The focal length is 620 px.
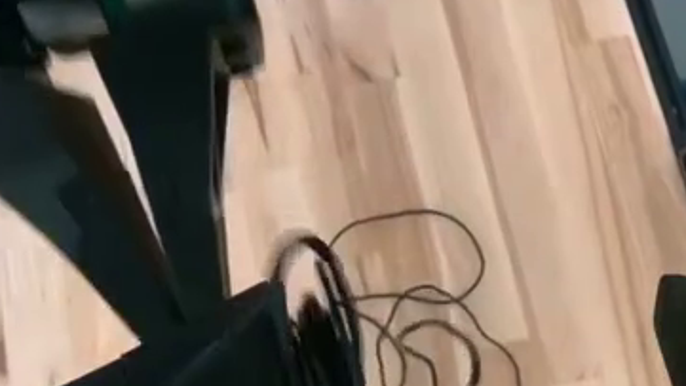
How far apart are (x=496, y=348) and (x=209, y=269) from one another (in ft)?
1.059

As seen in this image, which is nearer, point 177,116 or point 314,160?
point 177,116

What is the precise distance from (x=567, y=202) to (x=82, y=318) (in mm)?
348

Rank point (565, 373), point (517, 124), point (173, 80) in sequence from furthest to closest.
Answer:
1. point (517, 124)
2. point (565, 373)
3. point (173, 80)

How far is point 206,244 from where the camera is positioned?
0.129 metres

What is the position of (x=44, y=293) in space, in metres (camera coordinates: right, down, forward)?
(-0.205, 0.070, 0.457)

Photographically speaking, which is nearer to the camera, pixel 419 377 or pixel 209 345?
pixel 209 345

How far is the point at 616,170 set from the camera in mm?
426

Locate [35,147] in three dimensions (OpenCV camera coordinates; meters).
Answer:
(-0.054, -0.008, 0.117)

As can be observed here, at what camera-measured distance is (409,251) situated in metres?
0.432

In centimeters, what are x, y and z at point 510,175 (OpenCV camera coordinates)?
(12.1, -1.2, 43.5)

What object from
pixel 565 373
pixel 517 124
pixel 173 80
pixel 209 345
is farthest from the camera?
pixel 517 124

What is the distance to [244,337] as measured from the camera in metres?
0.086

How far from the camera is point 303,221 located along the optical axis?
0.446 metres

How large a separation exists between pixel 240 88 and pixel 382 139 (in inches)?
4.49

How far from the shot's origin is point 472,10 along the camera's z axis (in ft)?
1.528

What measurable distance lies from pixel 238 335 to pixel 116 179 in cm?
6.0

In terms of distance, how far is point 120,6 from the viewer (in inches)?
4.78

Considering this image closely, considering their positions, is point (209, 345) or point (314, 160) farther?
point (314, 160)

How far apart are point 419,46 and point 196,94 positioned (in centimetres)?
36.8

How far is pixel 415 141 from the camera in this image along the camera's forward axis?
449 mm

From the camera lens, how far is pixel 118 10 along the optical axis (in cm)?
12.1

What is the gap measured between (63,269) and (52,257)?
0.012 meters
